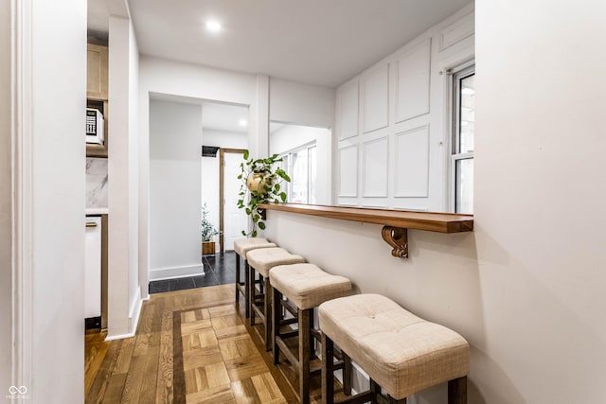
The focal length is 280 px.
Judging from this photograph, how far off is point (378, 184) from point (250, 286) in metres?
1.88

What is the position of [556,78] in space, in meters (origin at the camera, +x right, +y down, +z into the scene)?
(0.68, -0.33, 0.76)

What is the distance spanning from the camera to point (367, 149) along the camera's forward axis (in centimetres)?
350

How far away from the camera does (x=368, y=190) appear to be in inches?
138

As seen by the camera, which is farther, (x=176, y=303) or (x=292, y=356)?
(x=176, y=303)

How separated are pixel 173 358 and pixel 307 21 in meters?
2.83

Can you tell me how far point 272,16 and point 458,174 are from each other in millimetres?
2118

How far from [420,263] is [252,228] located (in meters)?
2.55

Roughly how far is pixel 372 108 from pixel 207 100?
1932 mm

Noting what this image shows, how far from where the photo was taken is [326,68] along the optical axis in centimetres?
340

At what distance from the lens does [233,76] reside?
11.1 feet

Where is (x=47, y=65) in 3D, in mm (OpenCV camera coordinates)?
(-662, -354, 736)

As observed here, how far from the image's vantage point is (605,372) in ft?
2.25

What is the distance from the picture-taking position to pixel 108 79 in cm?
236

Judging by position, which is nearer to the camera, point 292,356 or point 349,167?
point 292,356

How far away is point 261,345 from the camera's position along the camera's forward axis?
2.07 meters

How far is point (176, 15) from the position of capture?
7.75 ft

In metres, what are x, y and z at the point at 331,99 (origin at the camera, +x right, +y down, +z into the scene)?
(0.41, -1.45, 4.02)

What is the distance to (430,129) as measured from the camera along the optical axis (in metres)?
2.69

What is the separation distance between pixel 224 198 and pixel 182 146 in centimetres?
202

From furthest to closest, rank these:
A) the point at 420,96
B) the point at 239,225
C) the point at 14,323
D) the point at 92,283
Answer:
the point at 239,225, the point at 420,96, the point at 92,283, the point at 14,323

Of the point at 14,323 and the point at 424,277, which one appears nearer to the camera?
the point at 14,323

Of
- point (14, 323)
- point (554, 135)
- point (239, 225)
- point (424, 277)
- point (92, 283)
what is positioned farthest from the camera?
point (239, 225)
